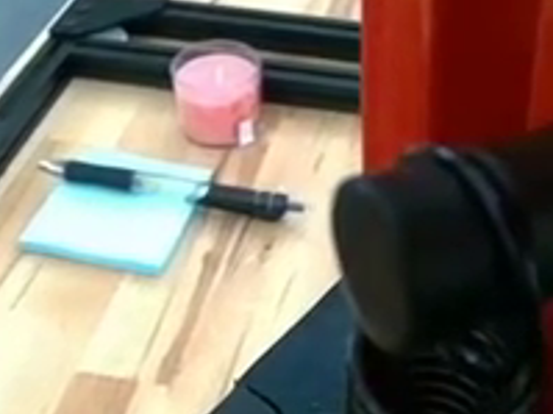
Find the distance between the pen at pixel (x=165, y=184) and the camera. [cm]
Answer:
approximately 49.4 cm
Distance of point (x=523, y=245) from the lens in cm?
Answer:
approximately 4.4 cm
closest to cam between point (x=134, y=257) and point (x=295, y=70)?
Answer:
point (x=134, y=257)
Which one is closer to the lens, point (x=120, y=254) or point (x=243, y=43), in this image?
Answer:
point (x=120, y=254)
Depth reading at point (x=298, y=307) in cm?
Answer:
approximately 43.6 cm
